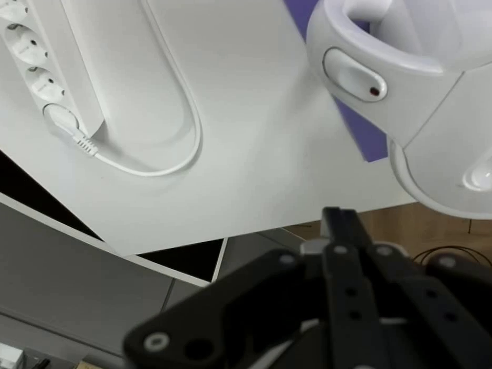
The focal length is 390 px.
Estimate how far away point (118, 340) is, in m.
1.077
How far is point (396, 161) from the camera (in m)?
0.229
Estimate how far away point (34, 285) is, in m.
1.012
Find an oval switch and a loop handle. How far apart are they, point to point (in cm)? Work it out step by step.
Oval switch: pixel (351, 73), depth ~ 20.3 cm
Loop handle: pixel (320, 40), depth ~ 21.3 cm
Offset across the image ~ 2.6 cm
Depth offset = 21.3 - 20.3 = 1.0 cm
Distance = sqrt(offset across the image**2 + depth offset**2) = sqrt(2.6**2 + 1.0**2) = 2.8 cm
